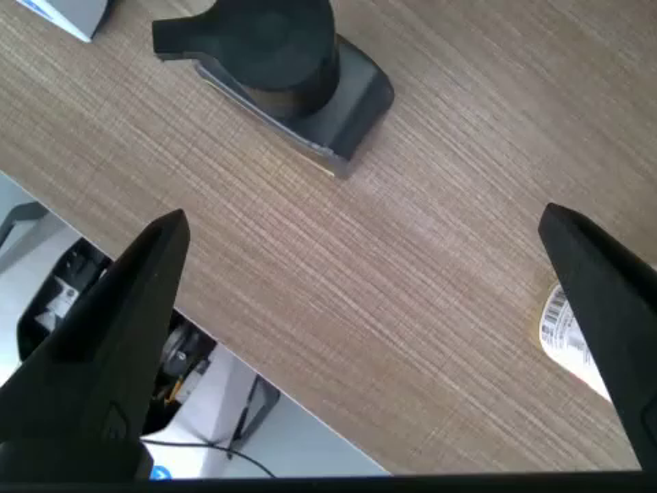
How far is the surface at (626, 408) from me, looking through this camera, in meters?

0.085 meters or so.

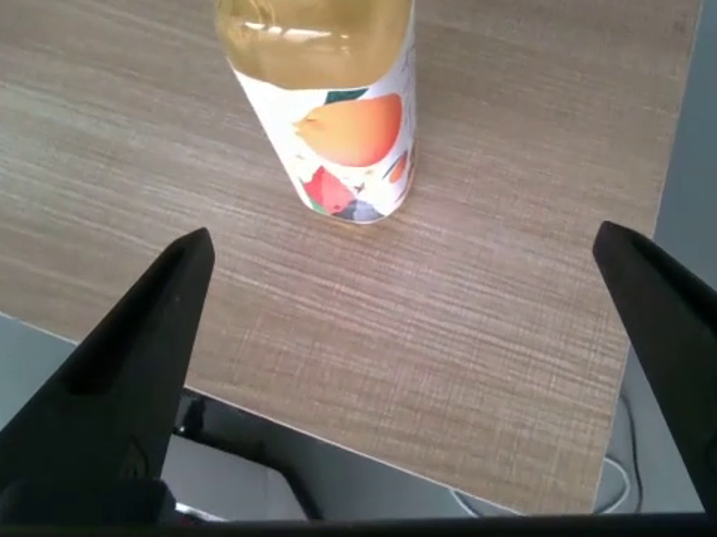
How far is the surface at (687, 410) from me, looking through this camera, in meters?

0.087 meters or so.

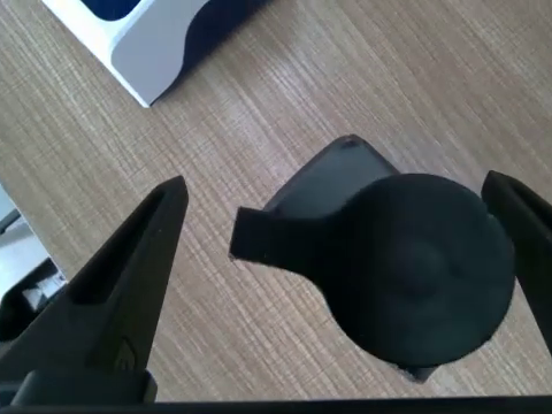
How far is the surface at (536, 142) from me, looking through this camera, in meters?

0.187 meters or so.

